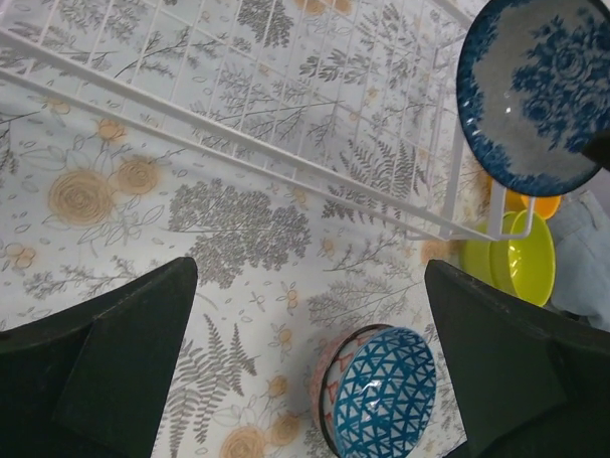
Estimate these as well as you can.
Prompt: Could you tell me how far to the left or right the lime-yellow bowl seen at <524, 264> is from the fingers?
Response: right: 26.5 centimetres

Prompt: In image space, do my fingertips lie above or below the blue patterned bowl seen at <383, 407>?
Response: above

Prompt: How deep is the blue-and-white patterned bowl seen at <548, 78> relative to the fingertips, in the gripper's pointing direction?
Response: 15.0 centimetres

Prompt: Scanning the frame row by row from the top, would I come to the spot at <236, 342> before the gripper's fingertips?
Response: nope

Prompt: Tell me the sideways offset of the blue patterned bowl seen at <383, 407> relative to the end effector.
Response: right: 6.6 centimetres

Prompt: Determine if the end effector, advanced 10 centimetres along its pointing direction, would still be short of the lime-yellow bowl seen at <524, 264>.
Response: yep

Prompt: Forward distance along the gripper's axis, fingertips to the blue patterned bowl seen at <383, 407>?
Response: 1.8 centimetres

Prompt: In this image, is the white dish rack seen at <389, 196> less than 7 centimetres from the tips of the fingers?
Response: nope

